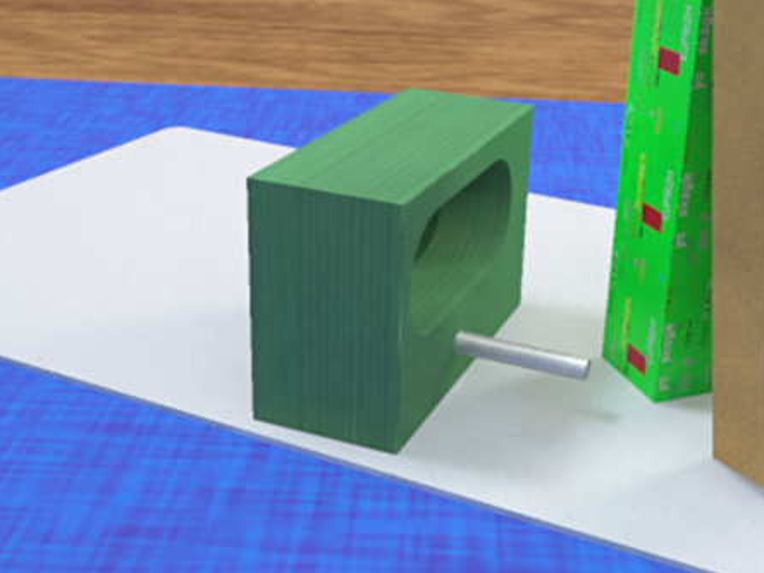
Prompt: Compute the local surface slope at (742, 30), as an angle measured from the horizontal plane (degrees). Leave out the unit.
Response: 90

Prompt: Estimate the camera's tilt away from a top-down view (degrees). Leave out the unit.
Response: 66

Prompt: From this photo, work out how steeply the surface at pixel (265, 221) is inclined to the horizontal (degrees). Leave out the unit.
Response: 90

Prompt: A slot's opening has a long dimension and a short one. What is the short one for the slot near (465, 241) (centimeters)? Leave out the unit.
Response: 4

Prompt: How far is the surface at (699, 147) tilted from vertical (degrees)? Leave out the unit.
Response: 0

